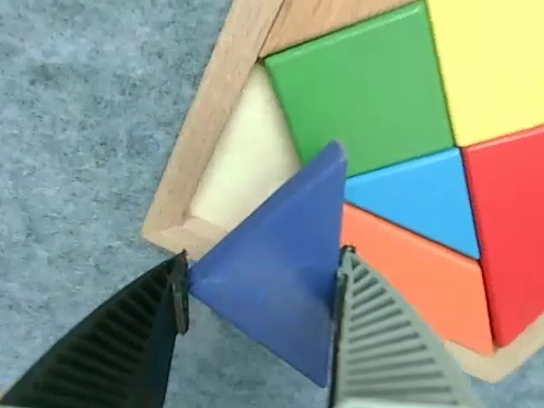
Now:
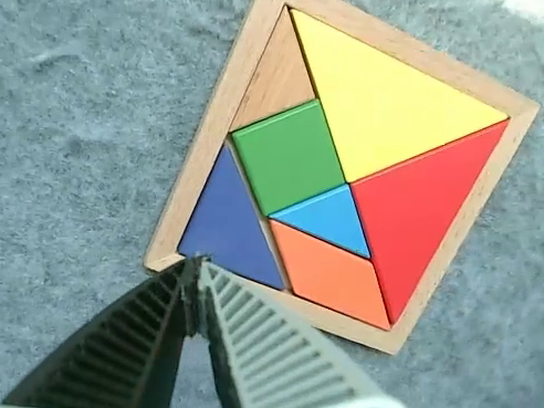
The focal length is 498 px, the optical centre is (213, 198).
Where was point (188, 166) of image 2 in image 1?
[197, 108]
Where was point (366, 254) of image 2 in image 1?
[473, 254]
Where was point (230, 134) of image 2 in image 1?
[262, 60]
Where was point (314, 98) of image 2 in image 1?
[415, 0]
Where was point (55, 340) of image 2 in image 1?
[49, 301]
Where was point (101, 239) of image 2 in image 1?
[89, 193]
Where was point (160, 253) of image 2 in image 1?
[160, 224]
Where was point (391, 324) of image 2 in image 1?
[497, 348]
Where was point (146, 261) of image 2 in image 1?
[144, 231]
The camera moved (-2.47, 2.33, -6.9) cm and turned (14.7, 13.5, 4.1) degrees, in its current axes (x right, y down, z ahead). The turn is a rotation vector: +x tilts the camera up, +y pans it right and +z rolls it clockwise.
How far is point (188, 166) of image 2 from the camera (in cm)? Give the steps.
Match in image 1: (197, 108)
Lens distortion: small
With the camera's turn undone = (197, 108) rotated by (-14.7, -13.5, -4.1) degrees = (75, 242)
Disparity in x = 75 − 188 = -113 px
Pixels from centre = 75 − 213 = -138 px
Depth = (focal length × move right − pixels from centre × move ahead) / disparity = (498 × (-2.47) − (-138) × (-6.9)) / (-113) = (-1230.06 − 952.2) / (-113) = -2182.26 / (-113) = 19.3 cm
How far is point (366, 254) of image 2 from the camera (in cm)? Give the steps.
Match in image 1: (473, 254)
Lens distortion: small
With the camera's turn undone = (473, 254) rotated by (-14.7, -13.5, -4.1) degrees = (355, 365)
Disparity in y = 365 − 254 = 111 px
Pixels from centre = 365 − 198 = 167 px
Depth = (focal length × move down − pixels from centre × move ahead) / disparity = (498 × 2.33 − 167 × (-6.9)) / 111 = (1160.34 − (-1152.3)) / 111 = 2312.64 / 111 = 20.8 cm
